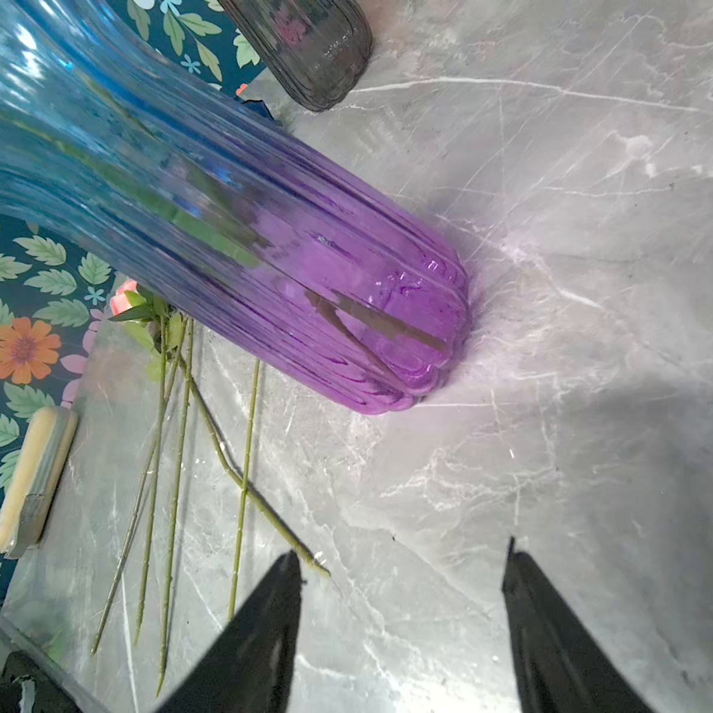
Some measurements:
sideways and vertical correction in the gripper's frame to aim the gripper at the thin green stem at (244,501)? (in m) 0.112 m to the left, then 0.143 m down
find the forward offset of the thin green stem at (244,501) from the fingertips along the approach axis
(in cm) roughly 15.5 cm
